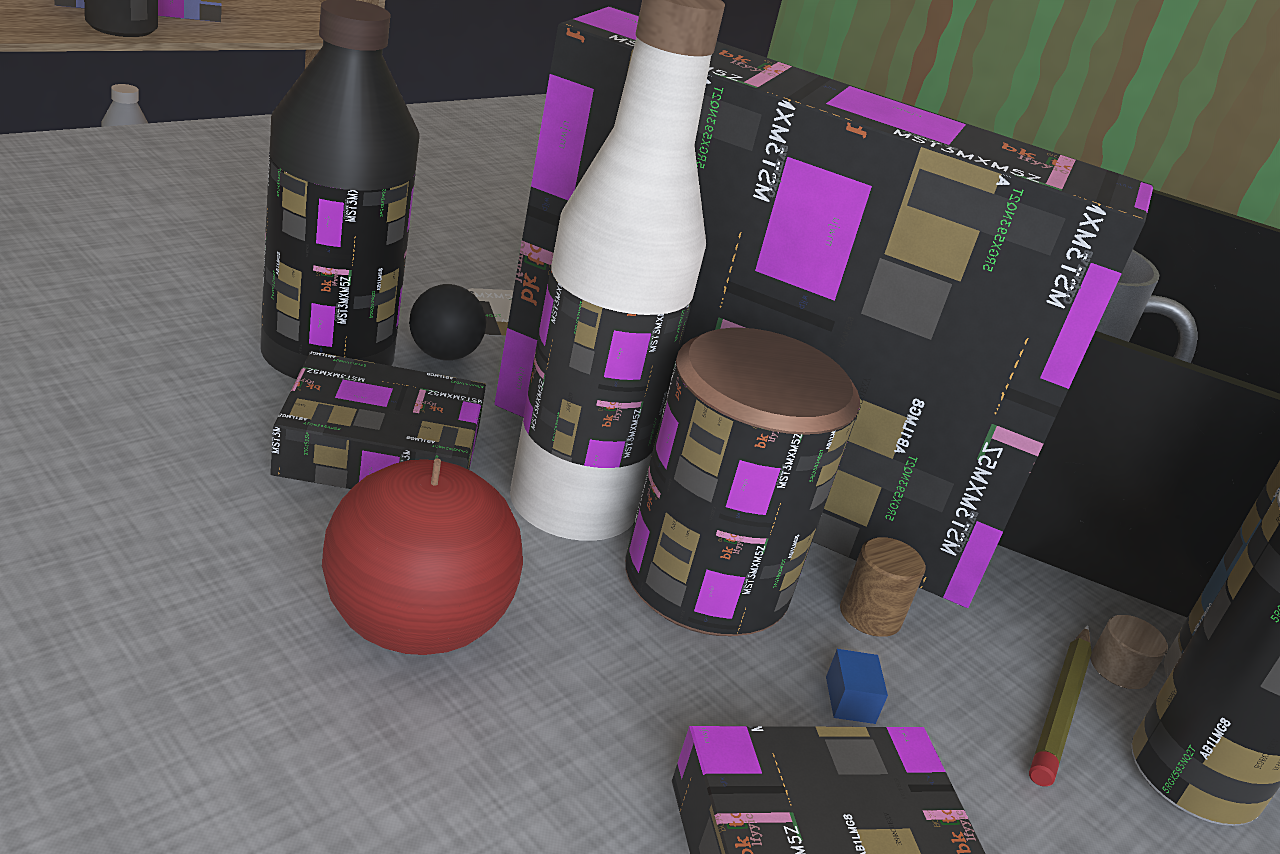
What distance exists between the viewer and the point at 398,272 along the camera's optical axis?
600mm

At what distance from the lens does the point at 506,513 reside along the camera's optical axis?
45.6 cm

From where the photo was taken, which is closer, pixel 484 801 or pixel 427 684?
pixel 484 801

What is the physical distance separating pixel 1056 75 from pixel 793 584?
2.224 feet

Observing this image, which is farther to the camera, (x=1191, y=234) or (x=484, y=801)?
(x=1191, y=234)

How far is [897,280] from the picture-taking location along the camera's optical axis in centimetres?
50.9

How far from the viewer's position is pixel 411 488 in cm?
44.1

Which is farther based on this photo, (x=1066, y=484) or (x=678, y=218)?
(x=1066, y=484)

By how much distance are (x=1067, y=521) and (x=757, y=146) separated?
24.0cm

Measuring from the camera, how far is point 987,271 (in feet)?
1.61

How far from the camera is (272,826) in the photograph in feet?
1.28

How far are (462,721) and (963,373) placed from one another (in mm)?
247

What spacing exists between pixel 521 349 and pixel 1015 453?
236 mm

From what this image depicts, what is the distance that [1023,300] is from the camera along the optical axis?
491mm

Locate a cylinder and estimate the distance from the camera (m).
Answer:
(1128, 651), 0.529 m

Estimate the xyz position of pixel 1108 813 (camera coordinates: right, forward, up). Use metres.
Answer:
(0.180, 0.472, -0.148)

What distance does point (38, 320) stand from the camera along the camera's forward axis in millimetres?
604

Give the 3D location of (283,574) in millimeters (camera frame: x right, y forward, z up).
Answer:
(-142, 489, -59)
